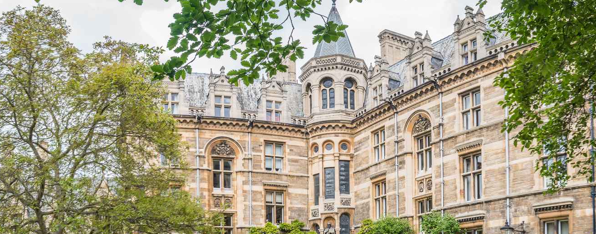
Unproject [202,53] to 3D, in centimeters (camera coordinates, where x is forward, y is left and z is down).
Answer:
(1090, 119, -79)

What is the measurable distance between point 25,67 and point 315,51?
22040mm

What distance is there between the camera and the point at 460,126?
125ft

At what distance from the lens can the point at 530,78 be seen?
1628 cm

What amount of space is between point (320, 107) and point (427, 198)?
10621 millimetres

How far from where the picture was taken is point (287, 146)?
162 feet

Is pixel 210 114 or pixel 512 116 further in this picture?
pixel 210 114

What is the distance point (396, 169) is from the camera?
4298 centimetres

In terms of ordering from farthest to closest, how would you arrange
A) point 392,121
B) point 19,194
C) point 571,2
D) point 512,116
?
point 392,121
point 19,194
point 512,116
point 571,2

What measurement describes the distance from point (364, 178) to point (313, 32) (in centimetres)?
3616

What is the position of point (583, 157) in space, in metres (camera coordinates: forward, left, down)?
(31.88, -10.04, 1.40)

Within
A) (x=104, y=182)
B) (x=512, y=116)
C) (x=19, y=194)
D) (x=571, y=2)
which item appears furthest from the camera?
(x=104, y=182)

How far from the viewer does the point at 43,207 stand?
1404 inches

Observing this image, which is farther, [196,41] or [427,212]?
[427,212]

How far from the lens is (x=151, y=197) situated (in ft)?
97.3

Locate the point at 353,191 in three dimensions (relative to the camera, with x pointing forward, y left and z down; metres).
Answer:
(48.28, -2.98, 4.04)

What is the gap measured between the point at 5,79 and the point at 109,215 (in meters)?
6.04

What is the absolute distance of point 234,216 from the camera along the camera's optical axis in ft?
157

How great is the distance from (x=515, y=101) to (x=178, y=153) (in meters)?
16.5

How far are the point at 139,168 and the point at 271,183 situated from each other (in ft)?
59.2

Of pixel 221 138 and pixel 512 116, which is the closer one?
pixel 512 116

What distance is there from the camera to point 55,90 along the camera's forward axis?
30192mm

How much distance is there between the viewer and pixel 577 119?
19.9 meters
